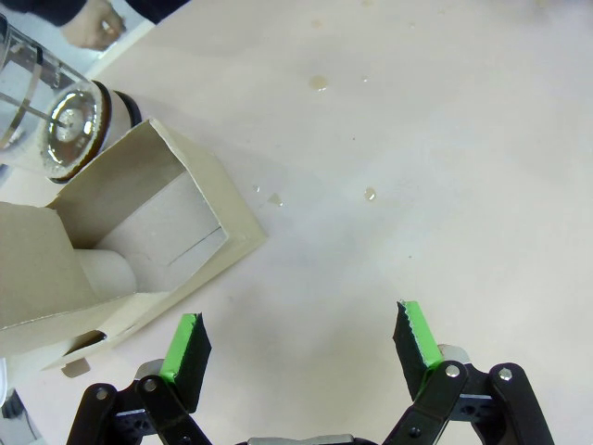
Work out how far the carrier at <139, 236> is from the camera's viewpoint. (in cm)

26.0 cm

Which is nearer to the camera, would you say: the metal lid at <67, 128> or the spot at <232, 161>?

the metal lid at <67, 128>

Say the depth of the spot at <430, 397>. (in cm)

7.7 cm

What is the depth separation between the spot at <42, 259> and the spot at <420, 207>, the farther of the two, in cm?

8.9 cm

